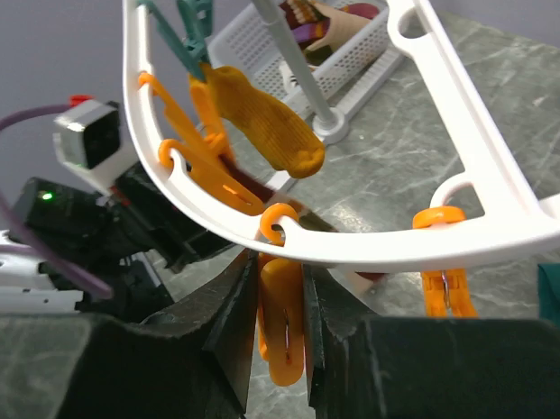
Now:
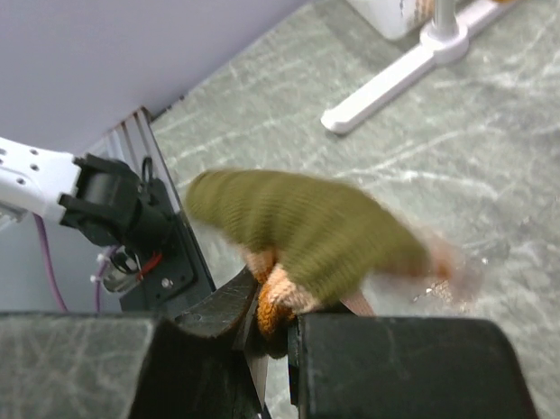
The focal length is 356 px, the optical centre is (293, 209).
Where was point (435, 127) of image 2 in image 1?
[332, 194]
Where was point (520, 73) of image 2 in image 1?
[384, 147]
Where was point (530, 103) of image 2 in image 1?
[392, 169]
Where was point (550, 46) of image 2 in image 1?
[401, 124]
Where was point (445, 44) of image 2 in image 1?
[330, 131]
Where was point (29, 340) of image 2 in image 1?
on the gripper
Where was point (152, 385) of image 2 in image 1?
on the gripper
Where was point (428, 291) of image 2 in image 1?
hidden
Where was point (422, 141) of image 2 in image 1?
[326, 207]
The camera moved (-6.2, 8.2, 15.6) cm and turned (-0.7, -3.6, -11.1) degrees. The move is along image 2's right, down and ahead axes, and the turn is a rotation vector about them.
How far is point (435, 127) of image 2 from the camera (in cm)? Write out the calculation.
In image 1: (332, 194)
Lens distortion: small
With the camera's turn undone = (332, 194) rotated by (0.7, 3.6, 11.1) degrees = (357, 200)
Shift in x = 357 − 435 = -78 px
Pixels from centre = 357 − 293 = 64 px
Depth = (focal length × move right − pixels from centre × move ahead) / shift = (356 × (-6.2) − 64 × 15.6) / (-78) = (-2207.2 − 998.4) / (-78) = -3205.6 / (-78) = 41.1 cm
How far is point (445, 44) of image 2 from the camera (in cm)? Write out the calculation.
In image 1: (330, 131)
Lens distortion: small
With the camera's turn undone = (330, 131) rotated by (0.7, 3.6, 11.1) degrees = (368, 137)
Shift in y = 137 − 44 = 93 px
Pixels from centre = 137 − 209 = -72 px
Depth = (focal length × move down − pixels from centre × move ahead) / shift = (356 × 8.2 − (-72) × 15.6) / 93 = (2919.2 − (-1123.2)) / 93 = 4042.4 / 93 = 43.5 cm
